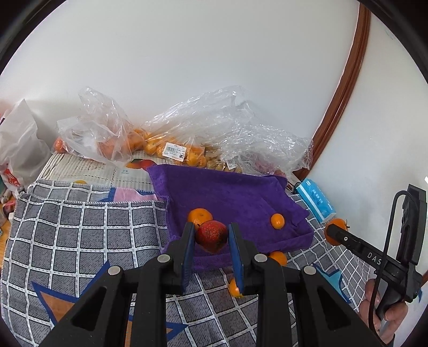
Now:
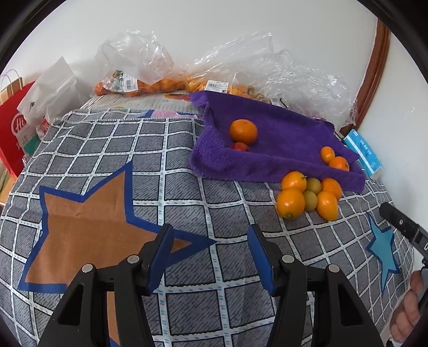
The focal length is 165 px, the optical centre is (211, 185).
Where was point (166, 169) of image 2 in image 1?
hidden
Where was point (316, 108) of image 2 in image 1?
[271, 163]
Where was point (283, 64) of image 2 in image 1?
[243, 120]
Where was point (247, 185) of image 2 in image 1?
[205, 276]
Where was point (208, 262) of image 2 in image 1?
[186, 339]
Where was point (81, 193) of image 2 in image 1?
[76, 296]
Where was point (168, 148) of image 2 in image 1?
[136, 246]
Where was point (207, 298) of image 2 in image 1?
out of view
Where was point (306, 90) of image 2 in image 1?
[263, 149]
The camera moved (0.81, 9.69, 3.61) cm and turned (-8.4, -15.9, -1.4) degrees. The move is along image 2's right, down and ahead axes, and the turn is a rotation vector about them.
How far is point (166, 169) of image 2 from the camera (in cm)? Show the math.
Same point in image 1: hidden, so can't triangulate
Depth by eye: about 17.3 cm
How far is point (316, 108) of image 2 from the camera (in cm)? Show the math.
Same point in image 1: (271, 163)
Lens distortion: too large to triangulate
Depth by eye: about 36.0 cm
